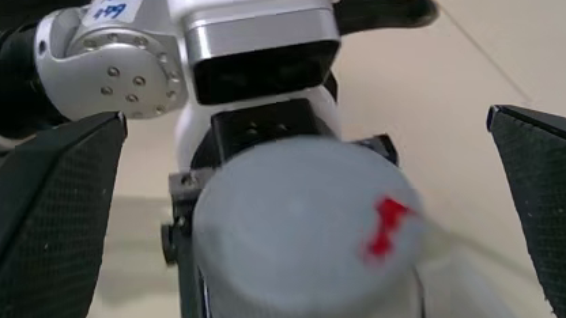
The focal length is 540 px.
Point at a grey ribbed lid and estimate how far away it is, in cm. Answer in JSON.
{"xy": [308, 222], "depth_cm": 8.7}
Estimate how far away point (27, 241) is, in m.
0.064
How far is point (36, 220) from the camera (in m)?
0.065
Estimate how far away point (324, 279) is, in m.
0.081
